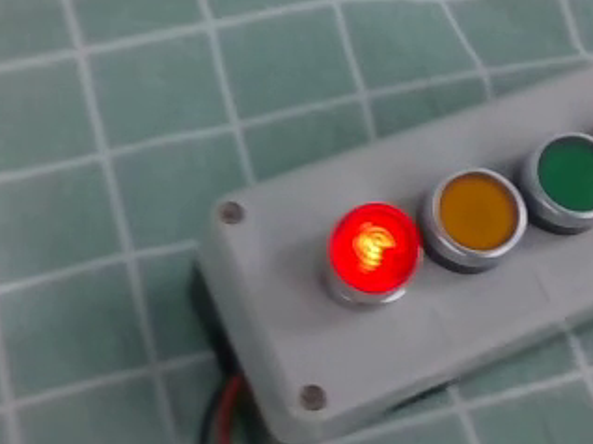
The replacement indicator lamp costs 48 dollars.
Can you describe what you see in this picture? A grey control box with a row of round red, amber and green buttons or lights, the red one lit, sits on a green surface with pale grid lines.
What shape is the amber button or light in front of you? Round.
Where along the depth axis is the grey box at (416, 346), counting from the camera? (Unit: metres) 0.311
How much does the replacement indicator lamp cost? 48 dollars.
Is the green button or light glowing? No, it isn't lit.
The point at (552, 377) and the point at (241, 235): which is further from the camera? point at (552, 377)
